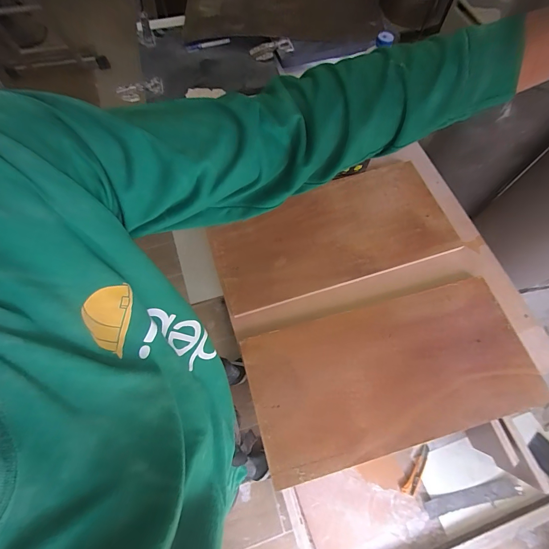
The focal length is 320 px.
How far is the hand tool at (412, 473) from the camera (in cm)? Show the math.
Edge pixels: (426, 443), (405, 494)
Actual size across the line of sight ~ 17.2 cm
Size in the image = sqrt((426 - 405)**2 + (494 - 443)**2) = 55 px
Distance = focal length * actual size / size in the image = 320 * 17.2 / 55 = 100.1 cm
